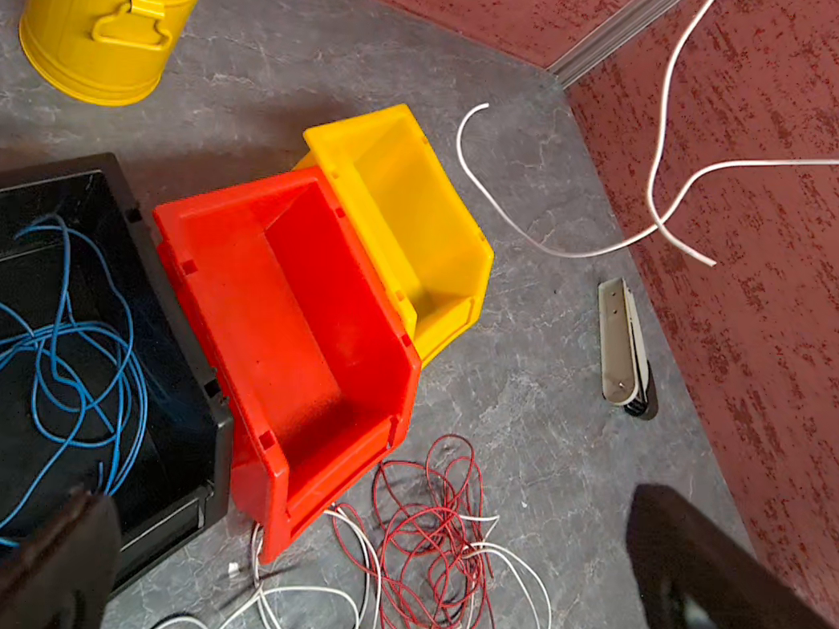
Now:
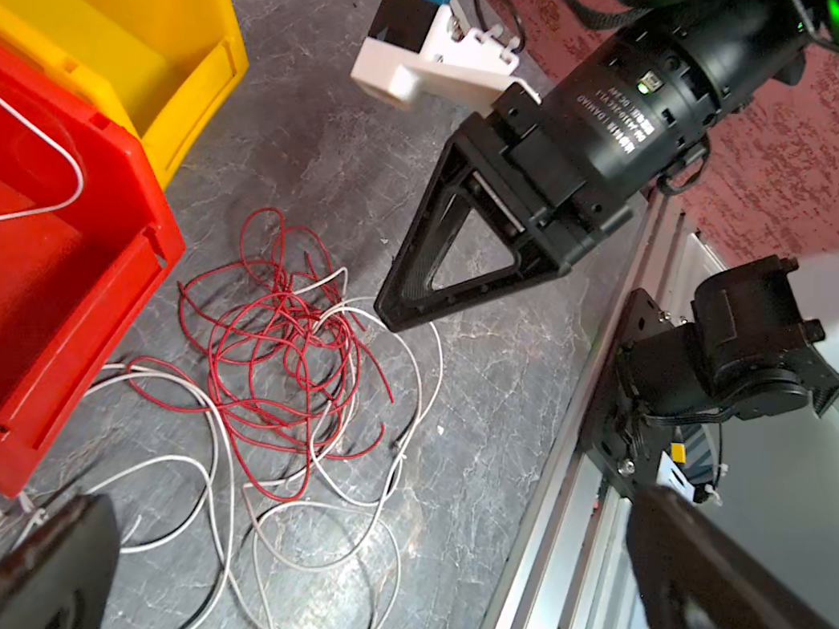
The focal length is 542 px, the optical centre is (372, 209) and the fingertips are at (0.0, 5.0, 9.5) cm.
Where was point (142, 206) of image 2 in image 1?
[399, 401]
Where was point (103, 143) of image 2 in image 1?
[401, 352]
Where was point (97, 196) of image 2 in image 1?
[366, 376]
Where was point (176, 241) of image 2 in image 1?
[402, 433]
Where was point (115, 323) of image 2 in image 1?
[354, 471]
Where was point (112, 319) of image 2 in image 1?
[354, 468]
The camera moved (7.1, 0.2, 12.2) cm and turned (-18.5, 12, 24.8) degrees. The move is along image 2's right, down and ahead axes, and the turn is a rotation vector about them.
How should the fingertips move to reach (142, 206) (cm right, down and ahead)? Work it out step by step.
In image 1: (399, 401)
Lens distortion: small
Corrected for the turn = (399, 401) rotated by (18.5, -12, -24.8) degrees = (327, 220)
Parallax in x = 327 − 142 = 185 px
Pixels from centre = 327 − 372 = -45 px
Depth = (focal length × move right − pixels from centre × move ahead) ÷ parallax = (542 × 7.1 − (-45) × 12.2) ÷ 185 = (3848.2 − (-549)) ÷ 185 = 4397.2 ÷ 185 = 23.8 cm
Right of the camera = (x − centre x) × depth ÷ focal length = (142 − 372) × 23.8 ÷ 542 = -10.1 cm
Down from the camera = (y − centre y) × depth ÷ focal length = (206 − 209) × 23.8 ÷ 542 = -0.1 cm
Offset = (right, down, depth) − fingertips = (-10.1, -0.1, 23.8) − (0.0, 5.0, 9.5) = (-10.1, -5.1, 14.3) cm
Between the fingers? no
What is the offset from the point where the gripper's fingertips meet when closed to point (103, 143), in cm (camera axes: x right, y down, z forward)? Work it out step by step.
In image 1: (401, 352)
Lens distortion: small
Corrected for the turn = (401, 352) rotated by (18.5, -12, -24.8) degrees = (309, 178)
Parallax in x = 309 − 103 = 206 px
Pixels from centre = 309 − 372 = -63 px
Depth = (focal length × move right − pixels from centre × move ahead) ÷ parallax = (542 × 7.1 − (-63) × 12.2) ÷ 206 = (3848.2 − (-768.6)) ÷ 206 = 4616.8 ÷ 206 = 22.4 cm
Right of the camera ≈ -11.2 cm
Down from the camera ≈ -2.6 cm
Offset = (right, down, depth) − fingertips = (-11.2, -2.6, 22.4) − (0.0, 5.0, 9.5) = (-11.2, -7.6, 12.9) cm
Between the fingers? no
